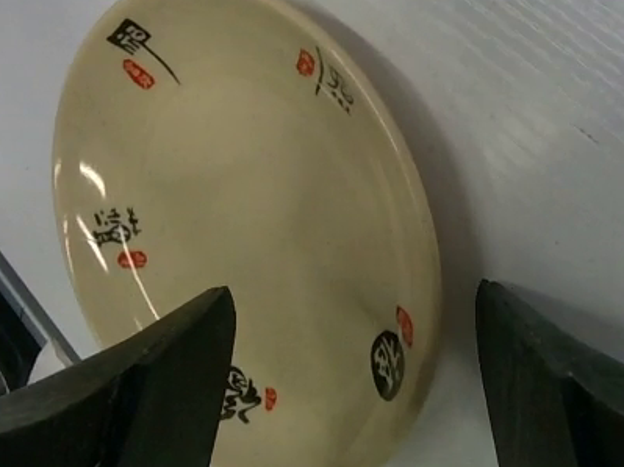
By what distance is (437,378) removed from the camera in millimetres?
165

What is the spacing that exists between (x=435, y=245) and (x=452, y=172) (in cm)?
1.8

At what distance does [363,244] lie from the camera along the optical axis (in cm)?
15.7

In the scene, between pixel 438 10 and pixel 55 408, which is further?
pixel 438 10

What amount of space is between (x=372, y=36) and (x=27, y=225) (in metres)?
0.20

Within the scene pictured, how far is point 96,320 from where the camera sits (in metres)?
0.24

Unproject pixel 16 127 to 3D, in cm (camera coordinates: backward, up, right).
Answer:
(-26.5, 4.4, -12.1)

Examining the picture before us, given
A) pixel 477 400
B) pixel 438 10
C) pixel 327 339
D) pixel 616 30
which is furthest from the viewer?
pixel 327 339

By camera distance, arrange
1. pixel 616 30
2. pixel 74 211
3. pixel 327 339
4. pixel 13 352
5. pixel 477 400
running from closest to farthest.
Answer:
pixel 616 30 → pixel 477 400 → pixel 327 339 → pixel 74 211 → pixel 13 352

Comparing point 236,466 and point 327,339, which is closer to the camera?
point 327,339

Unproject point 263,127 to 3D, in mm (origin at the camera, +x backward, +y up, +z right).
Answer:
(-172, 29, -13)

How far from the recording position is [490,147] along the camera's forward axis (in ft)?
0.44

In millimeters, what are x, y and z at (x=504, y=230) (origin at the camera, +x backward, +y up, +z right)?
(-137, 1, 44)

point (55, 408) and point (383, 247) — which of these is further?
point (383, 247)

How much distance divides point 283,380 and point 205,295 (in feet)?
0.21

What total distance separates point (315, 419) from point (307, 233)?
0.06 m

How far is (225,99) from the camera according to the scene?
17.9 centimetres

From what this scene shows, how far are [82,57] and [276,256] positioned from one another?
90 millimetres

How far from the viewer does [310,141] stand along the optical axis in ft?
0.53

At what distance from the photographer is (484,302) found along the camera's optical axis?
0.456 ft

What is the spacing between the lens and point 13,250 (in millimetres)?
297

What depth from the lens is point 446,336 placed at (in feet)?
0.51

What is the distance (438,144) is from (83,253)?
0.490 ft
